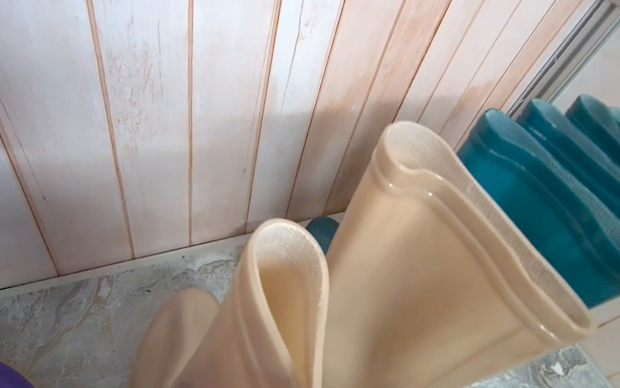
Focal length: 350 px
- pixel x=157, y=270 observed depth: 0.396 m.
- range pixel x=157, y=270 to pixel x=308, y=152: 0.219 m.
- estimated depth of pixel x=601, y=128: 0.325 m.
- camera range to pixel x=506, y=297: 0.176 m.
